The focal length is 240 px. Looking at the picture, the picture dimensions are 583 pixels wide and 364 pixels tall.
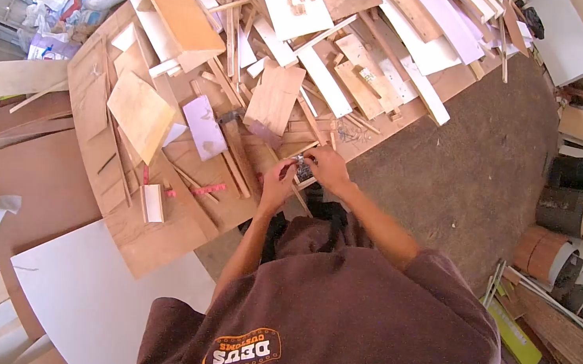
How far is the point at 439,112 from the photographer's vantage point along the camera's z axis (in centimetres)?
62.5

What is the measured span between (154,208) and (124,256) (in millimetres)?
331

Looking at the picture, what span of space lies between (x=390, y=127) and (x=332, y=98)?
20.3 centimetres

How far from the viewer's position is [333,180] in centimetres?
54.2

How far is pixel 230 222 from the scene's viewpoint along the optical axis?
722mm

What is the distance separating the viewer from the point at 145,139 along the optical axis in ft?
1.920

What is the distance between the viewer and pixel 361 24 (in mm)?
626

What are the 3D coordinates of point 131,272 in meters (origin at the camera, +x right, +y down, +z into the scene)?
(-0.670, 0.393, 0.807)

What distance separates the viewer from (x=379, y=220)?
495mm

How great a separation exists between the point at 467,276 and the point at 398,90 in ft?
4.968

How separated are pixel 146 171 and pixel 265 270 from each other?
0.610 metres

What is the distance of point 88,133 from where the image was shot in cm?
74.2

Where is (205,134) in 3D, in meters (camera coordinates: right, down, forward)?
(-0.257, -0.141, 0.686)

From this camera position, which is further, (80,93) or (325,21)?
(80,93)

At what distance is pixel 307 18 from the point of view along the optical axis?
518 millimetres

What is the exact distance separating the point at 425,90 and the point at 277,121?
0.461m

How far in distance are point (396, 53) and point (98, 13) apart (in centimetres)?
254.7

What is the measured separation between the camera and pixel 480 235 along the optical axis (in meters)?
1.325

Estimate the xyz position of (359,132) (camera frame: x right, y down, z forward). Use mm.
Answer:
(204, -147, 692)
